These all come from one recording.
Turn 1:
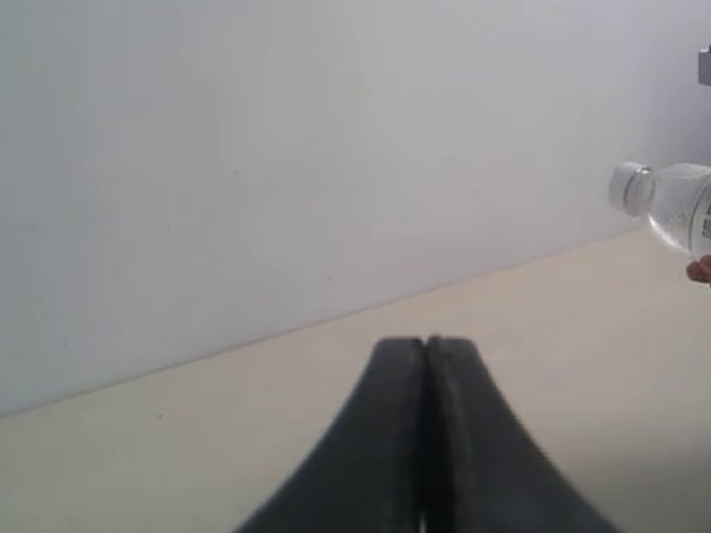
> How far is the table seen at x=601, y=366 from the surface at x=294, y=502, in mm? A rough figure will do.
approximately 689 mm
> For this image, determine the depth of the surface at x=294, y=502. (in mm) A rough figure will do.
approximately 79 mm
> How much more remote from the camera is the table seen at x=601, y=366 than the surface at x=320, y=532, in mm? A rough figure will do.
approximately 656 mm
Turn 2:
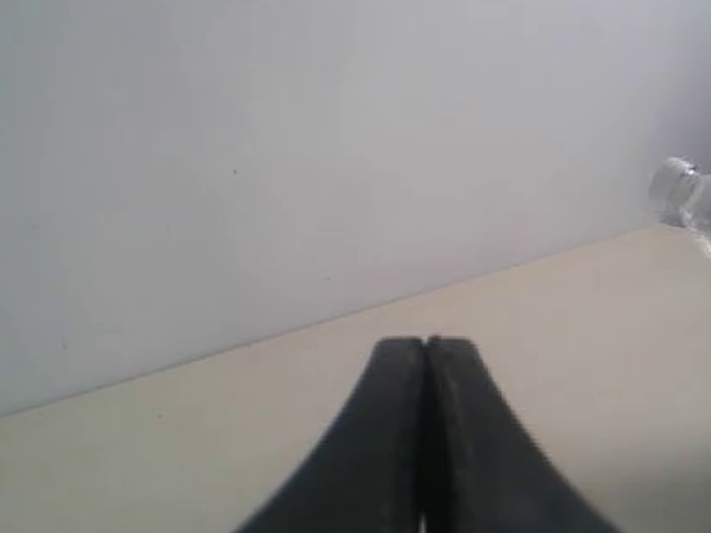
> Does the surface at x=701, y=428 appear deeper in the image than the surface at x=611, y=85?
nope
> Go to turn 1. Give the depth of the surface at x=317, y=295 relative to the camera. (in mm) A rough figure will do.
approximately 840 mm
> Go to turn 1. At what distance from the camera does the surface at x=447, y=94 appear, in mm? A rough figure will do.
approximately 849 mm
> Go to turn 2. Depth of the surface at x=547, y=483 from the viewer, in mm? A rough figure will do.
approximately 82 mm
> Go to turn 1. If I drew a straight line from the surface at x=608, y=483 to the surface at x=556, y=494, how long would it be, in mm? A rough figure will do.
approximately 524 mm
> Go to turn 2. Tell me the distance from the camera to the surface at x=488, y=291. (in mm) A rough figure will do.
approximately 916 mm
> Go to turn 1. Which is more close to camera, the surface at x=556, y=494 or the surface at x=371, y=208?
the surface at x=556, y=494
